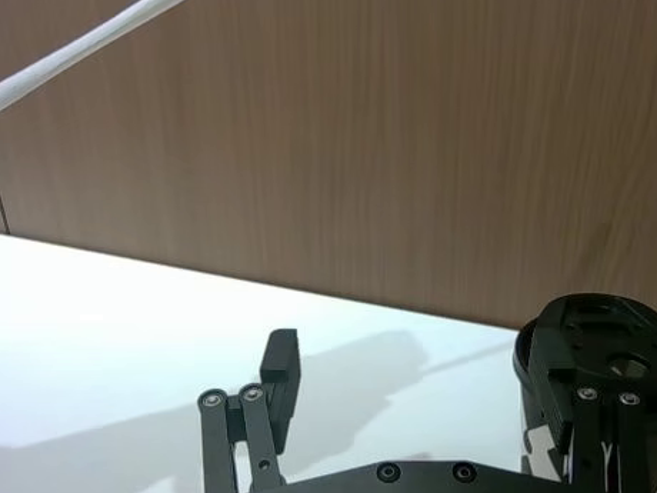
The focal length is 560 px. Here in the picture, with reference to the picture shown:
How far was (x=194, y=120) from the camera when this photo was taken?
0.505 meters

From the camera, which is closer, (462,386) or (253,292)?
(462,386)

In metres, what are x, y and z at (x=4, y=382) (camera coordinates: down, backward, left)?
(0.096, -0.425, 0.230)

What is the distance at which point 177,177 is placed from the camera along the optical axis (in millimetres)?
540

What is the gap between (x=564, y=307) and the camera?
268mm

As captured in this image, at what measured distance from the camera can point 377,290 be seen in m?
0.502

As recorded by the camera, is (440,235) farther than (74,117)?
No

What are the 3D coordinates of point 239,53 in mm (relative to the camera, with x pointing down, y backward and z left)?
(-158, -460, 72)

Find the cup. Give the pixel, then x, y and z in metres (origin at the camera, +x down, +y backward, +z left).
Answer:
[622, 373], at (0.056, -0.236, -0.128)

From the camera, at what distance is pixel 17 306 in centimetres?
52.5

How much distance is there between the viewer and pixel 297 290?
53.7 cm

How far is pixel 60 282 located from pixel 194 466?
298mm

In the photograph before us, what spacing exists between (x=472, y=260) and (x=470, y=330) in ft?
0.194

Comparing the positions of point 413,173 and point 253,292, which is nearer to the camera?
point 413,173

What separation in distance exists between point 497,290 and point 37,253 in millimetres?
479

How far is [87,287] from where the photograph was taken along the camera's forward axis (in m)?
0.550

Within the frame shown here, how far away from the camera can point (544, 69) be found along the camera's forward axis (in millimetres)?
371

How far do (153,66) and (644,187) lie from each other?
413mm
